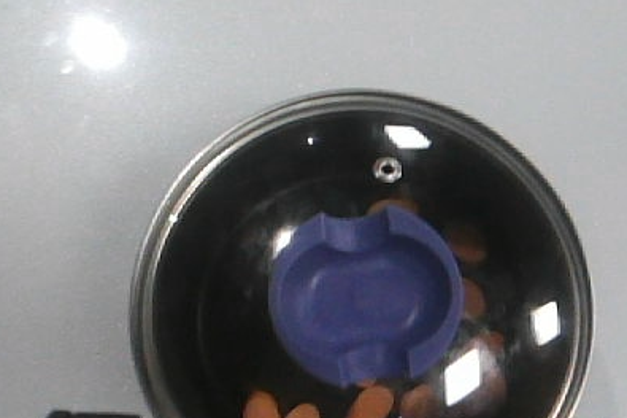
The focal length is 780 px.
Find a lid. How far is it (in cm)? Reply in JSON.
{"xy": [361, 326], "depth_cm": 24.2}
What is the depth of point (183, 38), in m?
0.386
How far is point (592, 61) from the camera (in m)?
0.392
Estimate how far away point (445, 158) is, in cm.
29.2
